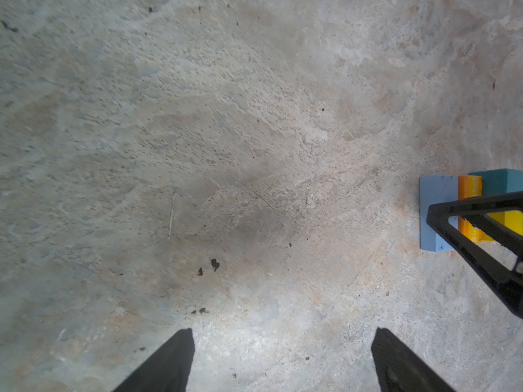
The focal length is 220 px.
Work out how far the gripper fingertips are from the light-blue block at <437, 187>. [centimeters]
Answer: Roughly 17.5 cm
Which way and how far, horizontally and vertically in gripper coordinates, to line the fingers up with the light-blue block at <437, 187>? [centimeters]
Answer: 13.2 cm to the right, 2.1 cm up
